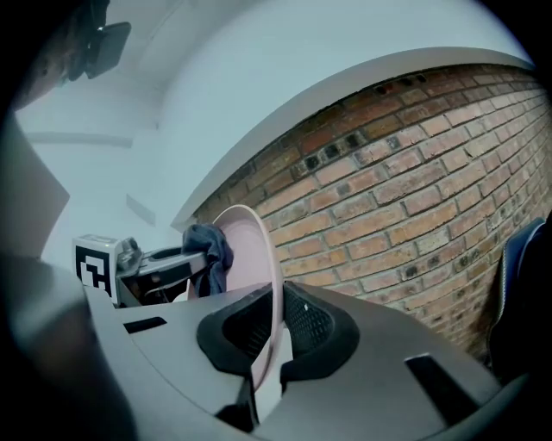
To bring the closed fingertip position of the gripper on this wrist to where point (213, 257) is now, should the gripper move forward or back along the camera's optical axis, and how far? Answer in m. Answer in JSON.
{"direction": "forward", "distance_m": 0.061}

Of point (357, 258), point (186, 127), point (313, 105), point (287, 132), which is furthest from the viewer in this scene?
point (186, 127)

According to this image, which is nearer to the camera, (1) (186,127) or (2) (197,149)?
(2) (197,149)

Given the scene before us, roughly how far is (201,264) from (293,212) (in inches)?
12.31

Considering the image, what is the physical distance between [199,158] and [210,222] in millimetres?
354

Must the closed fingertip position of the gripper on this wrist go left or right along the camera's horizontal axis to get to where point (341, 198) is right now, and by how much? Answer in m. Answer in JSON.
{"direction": "right", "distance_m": 0.180}

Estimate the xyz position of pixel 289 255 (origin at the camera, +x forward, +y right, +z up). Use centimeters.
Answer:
(43.9, 3.4, -12.3)

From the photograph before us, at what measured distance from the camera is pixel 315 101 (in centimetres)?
25.5

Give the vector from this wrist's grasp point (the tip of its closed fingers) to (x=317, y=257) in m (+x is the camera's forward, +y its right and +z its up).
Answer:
(0.286, 0.127, -0.067)

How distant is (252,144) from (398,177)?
0.414 m

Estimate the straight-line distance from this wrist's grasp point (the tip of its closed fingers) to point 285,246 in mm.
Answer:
340

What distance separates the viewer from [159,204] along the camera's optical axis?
23.94 inches

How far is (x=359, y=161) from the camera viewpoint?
309mm

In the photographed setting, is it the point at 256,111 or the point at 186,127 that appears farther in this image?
the point at 186,127

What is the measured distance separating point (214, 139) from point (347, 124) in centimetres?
40.5

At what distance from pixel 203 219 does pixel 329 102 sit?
757 millimetres

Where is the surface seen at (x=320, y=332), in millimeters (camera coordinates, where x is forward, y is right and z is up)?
(61, 24, -66)

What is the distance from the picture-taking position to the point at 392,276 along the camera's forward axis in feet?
0.944

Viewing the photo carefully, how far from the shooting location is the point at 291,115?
28.8 centimetres

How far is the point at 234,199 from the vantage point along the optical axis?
1.773 ft

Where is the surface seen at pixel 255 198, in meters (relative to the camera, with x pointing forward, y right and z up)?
(0.485, -0.090, 0.080)

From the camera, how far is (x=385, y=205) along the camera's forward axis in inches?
11.38

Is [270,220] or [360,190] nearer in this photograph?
[360,190]

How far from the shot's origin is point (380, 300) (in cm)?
30.2

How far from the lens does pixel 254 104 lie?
0.272 meters

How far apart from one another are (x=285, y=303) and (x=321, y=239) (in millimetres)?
311

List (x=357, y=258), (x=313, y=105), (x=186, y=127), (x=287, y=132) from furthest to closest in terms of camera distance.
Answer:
1. (x=186, y=127)
2. (x=287, y=132)
3. (x=357, y=258)
4. (x=313, y=105)
